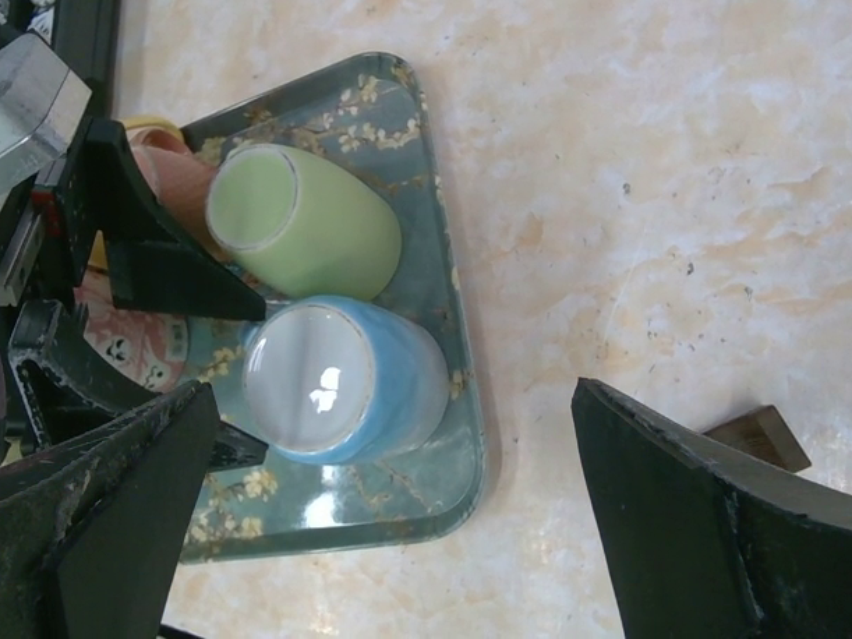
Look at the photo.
(1) How far should the jaws open to grab the mug at pixel 345,366? Use centimeters. Round it.
Solution: 8
(2) Please, the length of the mug at pixel 345,366? Use centimeters. Round it.
Solution: 11
(3) farther from camera: the mug at pixel 345,366 or the tray?
Solution: tray
